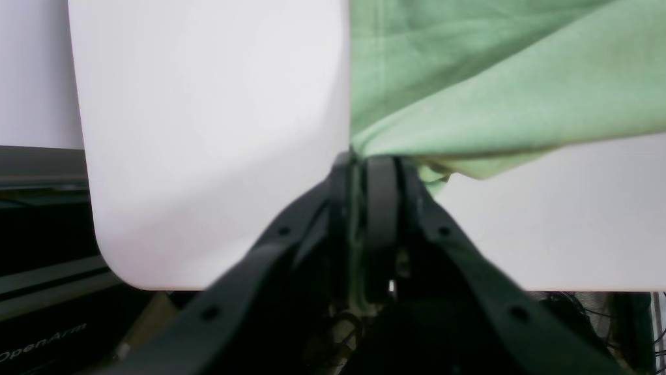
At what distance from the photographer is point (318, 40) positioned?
0.760 feet

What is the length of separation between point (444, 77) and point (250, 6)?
0.15m

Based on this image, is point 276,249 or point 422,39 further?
point 422,39

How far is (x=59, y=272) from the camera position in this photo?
99.6cm

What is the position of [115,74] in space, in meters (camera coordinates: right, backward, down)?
(-0.169, -0.296, -0.088)

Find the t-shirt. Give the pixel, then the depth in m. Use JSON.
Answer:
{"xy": [532, 55], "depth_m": 0.153}

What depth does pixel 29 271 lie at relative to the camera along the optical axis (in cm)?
93.9

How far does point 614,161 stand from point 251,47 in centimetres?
23.2

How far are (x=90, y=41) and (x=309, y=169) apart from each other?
21.9cm

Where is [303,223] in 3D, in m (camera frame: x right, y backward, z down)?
(-0.007, -0.089, 0.009)

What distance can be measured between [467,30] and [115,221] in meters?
0.29

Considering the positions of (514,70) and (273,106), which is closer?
(514,70)

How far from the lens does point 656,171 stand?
6.36 inches

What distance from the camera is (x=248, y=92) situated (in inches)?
9.96

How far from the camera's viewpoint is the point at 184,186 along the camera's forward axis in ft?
0.90

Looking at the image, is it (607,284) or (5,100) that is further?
(5,100)

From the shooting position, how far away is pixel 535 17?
159 millimetres

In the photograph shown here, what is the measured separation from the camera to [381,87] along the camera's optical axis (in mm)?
178
